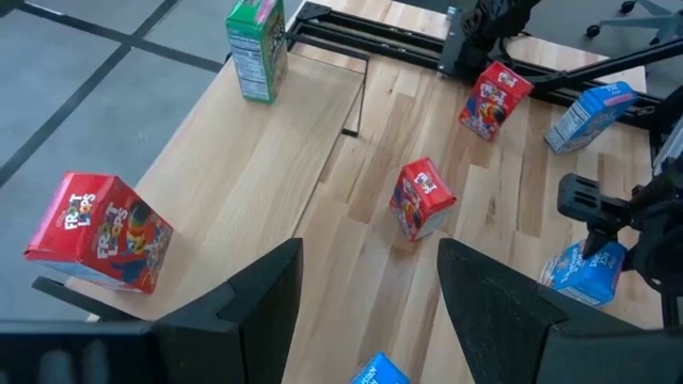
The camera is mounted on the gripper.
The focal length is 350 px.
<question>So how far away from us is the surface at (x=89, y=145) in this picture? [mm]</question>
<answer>1616 millimeters</answer>
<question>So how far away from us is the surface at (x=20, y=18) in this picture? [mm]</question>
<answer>1988 millimeters</answer>
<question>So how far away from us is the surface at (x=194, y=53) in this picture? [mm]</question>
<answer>1922 millimeters</answer>
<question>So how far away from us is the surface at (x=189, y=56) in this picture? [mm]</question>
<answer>1911 millimeters</answer>
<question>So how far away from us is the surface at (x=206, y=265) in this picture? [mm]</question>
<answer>365 millimeters</answer>
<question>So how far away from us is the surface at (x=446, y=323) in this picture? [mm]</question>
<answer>488 millimeters</answer>
